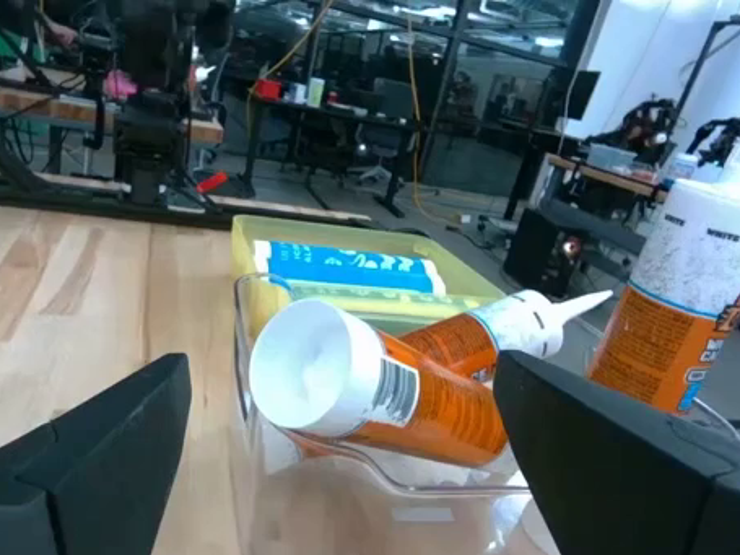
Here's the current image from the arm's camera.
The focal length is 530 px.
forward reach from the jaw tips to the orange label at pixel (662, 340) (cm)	13
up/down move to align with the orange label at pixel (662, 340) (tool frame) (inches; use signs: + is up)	-2
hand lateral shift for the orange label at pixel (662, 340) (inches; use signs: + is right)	6
